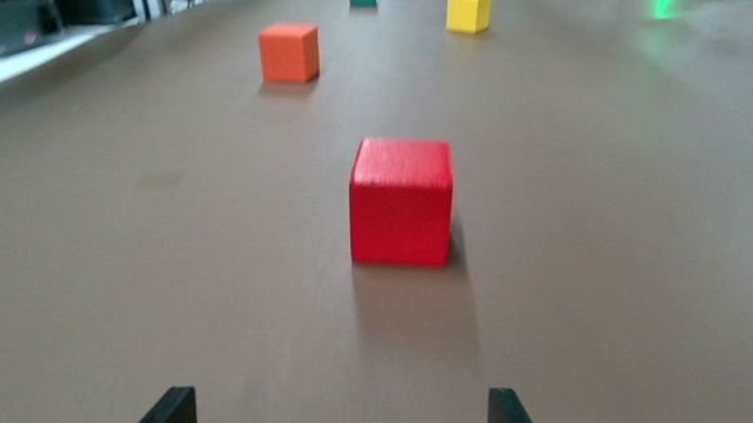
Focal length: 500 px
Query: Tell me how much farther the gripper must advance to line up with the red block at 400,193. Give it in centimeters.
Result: 7.4
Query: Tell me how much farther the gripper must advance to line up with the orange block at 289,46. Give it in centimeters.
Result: 35.6
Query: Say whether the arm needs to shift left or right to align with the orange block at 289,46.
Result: left
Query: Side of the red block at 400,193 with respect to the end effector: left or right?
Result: right
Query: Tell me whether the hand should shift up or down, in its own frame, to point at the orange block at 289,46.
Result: up
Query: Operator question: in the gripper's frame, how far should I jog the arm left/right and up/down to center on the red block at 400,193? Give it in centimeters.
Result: right by 2.2, up by 6.5
